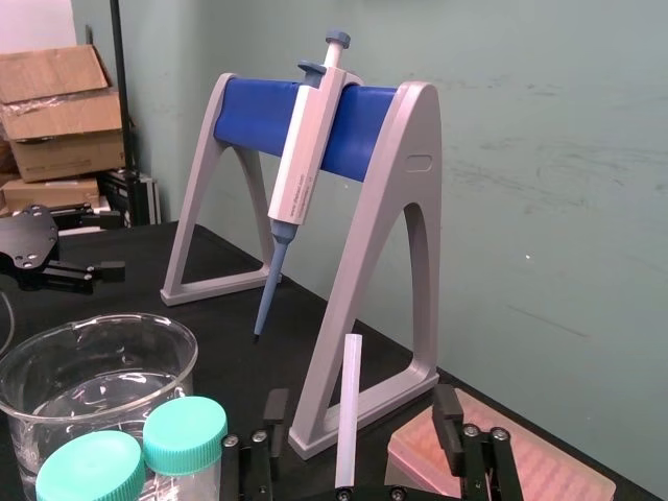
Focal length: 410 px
Measure pixel (617, 478) to pixel (430, 47), straight line. (in centimetres) Write numbers in words. -> sixty-three centimetres
Is the stirring rod located at (347, 408) farther from the camera than pixel (617, 478), or is it the other way around? -> pixel (617, 478)
400 centimetres: is pixel (65, 23) farther than that from the camera? -> no
Camera distance of pixel (425, 442) (centimetres)? Write numbers in words. -> twenty-seven centimetres
I'm wondering how far the stirring rod located at (347, 408) is from pixel (452, 304). (in centimetres) Write numbers in words. -> sixty-two centimetres
which of pixel (151, 163) and pixel (346, 332) does the camera see from farther away -> pixel (151, 163)
